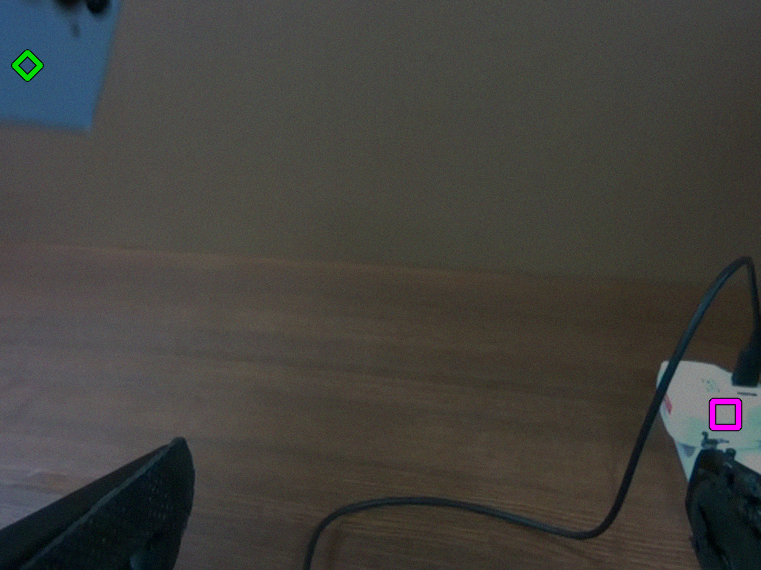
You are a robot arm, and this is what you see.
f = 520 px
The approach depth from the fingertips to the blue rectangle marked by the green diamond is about 14.8 cm.
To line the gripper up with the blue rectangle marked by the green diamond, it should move 16.6 cm to the left and 6.6 cm up.
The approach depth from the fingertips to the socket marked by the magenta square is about 18.4 cm.
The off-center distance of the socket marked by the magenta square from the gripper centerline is 17.5 cm to the right.
